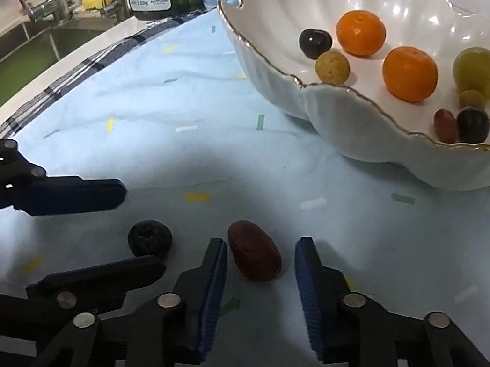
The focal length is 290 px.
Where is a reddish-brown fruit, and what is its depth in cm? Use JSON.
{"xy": [255, 256], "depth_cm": 12.1}
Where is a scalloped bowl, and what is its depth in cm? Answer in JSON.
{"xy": [411, 146], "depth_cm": 10.1}
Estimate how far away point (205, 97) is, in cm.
20.8
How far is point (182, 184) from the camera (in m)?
0.159
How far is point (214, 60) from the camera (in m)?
0.248
